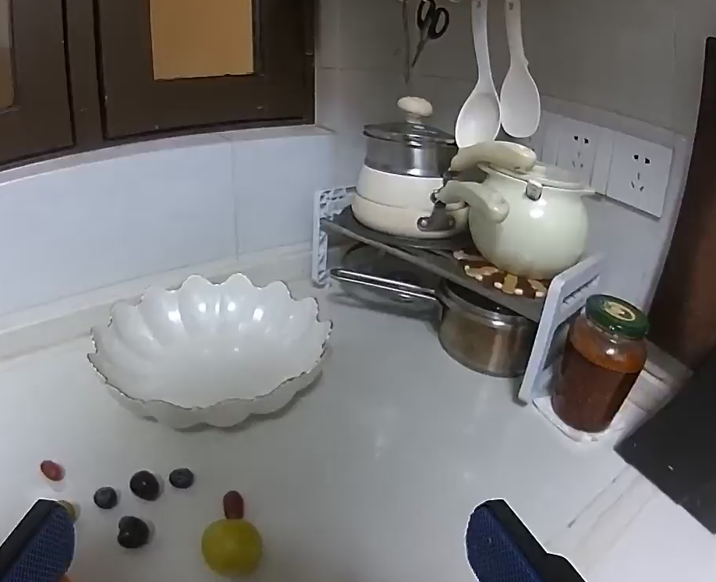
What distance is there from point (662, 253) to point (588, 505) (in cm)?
32.7

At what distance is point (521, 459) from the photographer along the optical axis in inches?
18.79

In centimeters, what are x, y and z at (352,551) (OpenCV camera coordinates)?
(0.2, 21.4, 35.7)

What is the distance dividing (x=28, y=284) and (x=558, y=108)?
0.772 m

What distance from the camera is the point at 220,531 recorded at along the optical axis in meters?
0.316

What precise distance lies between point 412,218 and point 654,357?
1.258 ft

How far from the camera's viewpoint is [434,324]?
720 millimetres

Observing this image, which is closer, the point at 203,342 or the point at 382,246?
the point at 203,342

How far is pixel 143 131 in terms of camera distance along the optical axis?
636 millimetres

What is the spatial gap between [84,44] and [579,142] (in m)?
0.686

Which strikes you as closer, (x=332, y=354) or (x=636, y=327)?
(x=636, y=327)

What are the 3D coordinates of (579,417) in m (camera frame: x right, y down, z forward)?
(0.267, 0.138, 0.513)

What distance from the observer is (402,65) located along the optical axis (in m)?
0.781

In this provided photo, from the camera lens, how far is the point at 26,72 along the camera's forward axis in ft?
1.621

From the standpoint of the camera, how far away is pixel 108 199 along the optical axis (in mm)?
582

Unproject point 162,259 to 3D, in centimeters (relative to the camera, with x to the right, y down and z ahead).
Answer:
(-28.4, -5.2, 66.7)

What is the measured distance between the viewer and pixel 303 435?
1.577 ft

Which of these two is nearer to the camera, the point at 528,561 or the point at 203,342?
the point at 528,561

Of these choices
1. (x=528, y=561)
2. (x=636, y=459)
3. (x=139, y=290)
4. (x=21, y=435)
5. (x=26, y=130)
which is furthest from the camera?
(x=139, y=290)

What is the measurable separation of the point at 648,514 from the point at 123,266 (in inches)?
29.18

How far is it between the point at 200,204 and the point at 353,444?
0.414 m

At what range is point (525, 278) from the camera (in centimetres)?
57.3

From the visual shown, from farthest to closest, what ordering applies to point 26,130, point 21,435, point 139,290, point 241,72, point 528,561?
point 241,72
point 139,290
point 26,130
point 21,435
point 528,561
